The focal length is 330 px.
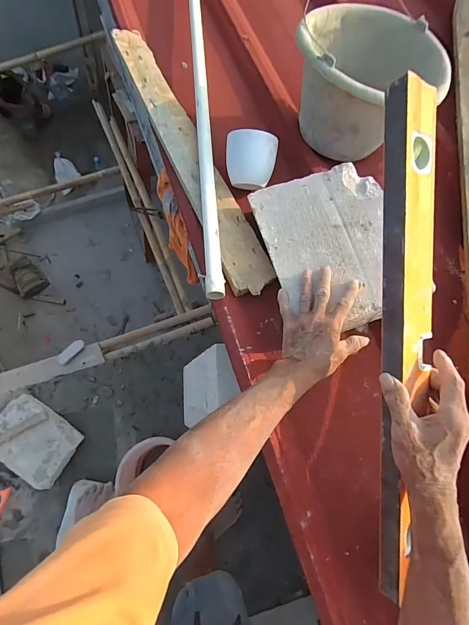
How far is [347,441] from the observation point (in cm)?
49.4

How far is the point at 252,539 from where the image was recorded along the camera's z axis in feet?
3.77

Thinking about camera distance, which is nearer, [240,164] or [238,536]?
[240,164]

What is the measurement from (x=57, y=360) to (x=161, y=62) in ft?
6.50

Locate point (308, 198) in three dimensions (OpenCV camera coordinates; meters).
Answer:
(0.122, -0.188, 0.546)

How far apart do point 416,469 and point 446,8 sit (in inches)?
41.84

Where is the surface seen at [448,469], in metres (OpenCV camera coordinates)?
(0.207, 0.152, 0.320)

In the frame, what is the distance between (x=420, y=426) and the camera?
0.33 meters

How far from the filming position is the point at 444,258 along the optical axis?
58.6 centimetres

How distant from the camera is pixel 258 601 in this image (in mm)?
1100

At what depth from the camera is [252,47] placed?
2.590 ft

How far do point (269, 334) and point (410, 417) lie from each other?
262 mm

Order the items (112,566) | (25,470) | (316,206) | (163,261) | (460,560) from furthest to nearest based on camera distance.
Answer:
1. (163,261)
2. (25,470)
3. (316,206)
4. (460,560)
5. (112,566)

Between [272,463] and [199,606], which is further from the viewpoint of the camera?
[199,606]

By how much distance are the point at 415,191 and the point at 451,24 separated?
2.440 ft

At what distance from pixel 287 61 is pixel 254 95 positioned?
13.9 cm

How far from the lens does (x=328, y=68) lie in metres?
0.51

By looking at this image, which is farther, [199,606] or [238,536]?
[238,536]

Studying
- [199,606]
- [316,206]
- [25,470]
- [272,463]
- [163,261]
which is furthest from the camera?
[163,261]

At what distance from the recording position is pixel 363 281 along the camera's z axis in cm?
49.1

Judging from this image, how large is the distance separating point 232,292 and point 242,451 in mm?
287

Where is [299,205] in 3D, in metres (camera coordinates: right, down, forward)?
(0.108, -0.178, 0.547)

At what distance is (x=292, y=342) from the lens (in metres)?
0.46
